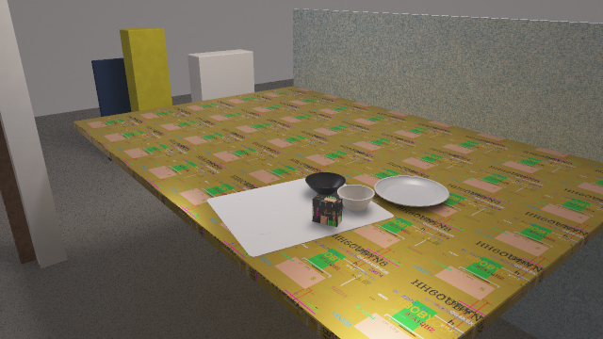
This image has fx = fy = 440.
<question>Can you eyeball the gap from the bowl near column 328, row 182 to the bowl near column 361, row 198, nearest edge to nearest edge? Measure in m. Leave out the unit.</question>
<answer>0.01</answer>
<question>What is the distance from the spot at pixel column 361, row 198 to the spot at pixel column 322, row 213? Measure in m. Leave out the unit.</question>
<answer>0.15</answer>
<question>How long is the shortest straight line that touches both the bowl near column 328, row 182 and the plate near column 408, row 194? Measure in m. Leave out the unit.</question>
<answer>0.08</answer>
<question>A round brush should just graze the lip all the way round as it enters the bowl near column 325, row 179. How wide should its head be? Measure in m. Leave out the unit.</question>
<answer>0.10</answer>
